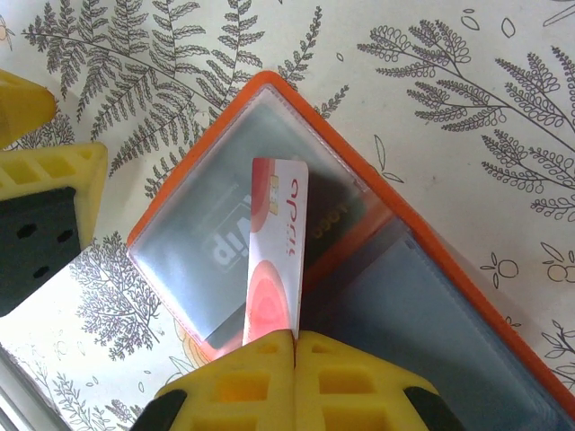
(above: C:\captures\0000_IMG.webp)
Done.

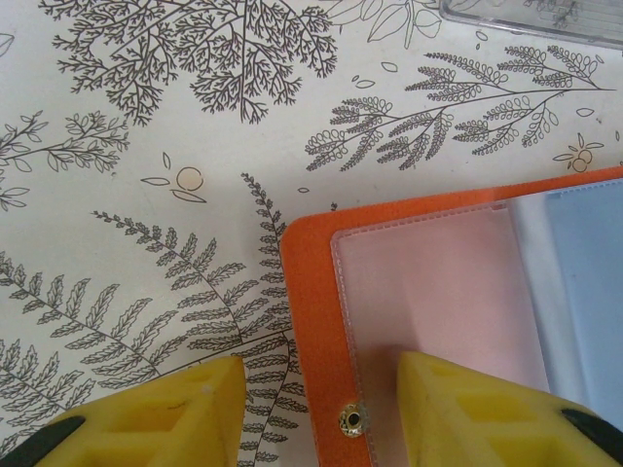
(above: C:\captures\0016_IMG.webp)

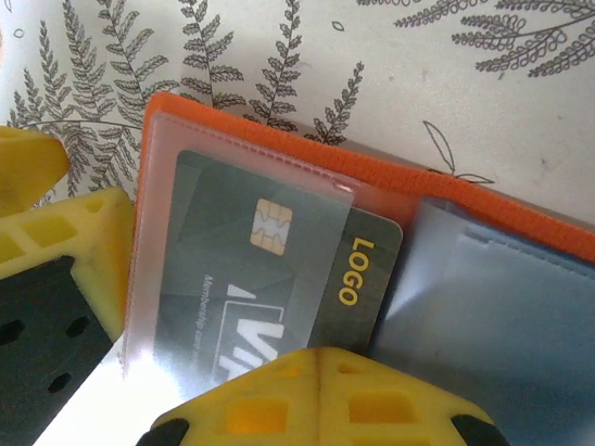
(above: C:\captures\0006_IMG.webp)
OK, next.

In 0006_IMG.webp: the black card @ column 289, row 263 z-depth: 9.0 centimetres.
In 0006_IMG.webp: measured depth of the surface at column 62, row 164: 14.9 centimetres.
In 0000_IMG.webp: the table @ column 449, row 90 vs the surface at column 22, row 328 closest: The table @ column 449, row 90.
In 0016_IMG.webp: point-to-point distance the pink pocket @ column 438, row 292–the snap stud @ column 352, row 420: 4.2 centimetres.
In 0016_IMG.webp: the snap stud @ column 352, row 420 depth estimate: 9.8 centimetres.
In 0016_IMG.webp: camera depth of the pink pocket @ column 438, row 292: 10.7 centimetres.
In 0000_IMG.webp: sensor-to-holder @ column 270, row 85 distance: 12.6 centimetres.
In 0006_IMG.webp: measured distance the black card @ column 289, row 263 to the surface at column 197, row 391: 4.7 centimetres.
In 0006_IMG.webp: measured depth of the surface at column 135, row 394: 12.3 centimetres.
